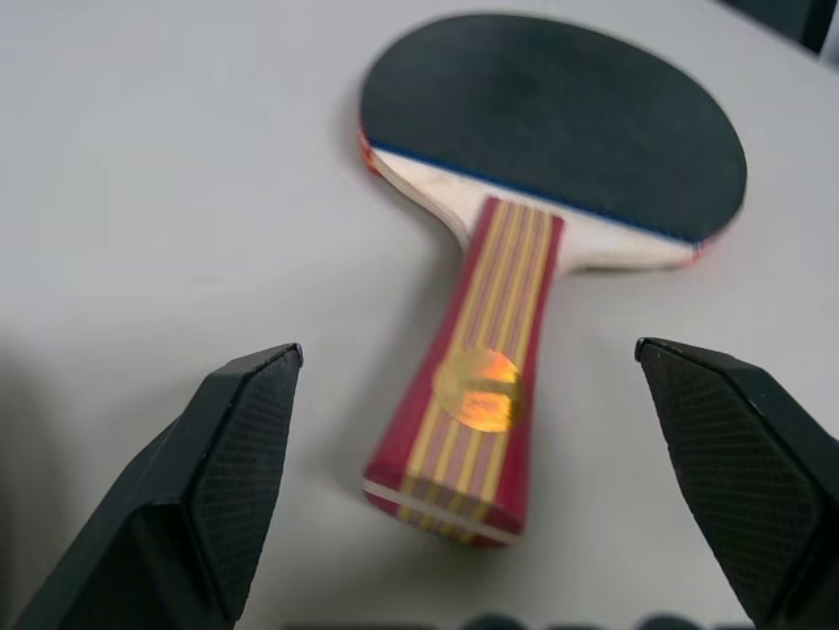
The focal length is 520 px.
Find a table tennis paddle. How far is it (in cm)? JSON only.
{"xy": [564, 150], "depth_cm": 18.7}
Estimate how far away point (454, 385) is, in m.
0.115
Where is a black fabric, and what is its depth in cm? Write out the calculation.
Position in the image: (552, 110)
Endpoints: (381, 57), (744, 169)
Size in pixels = sqrt((744 - 381)^2 + (169 - 57)^2) = 380 px
Actual size: about 15.0 cm
Distance = focal length * actual size / size in pixels = 520 * 15.0 / 380 = 20.5 cm
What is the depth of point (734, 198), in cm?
18.5
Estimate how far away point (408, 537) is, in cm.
11.7
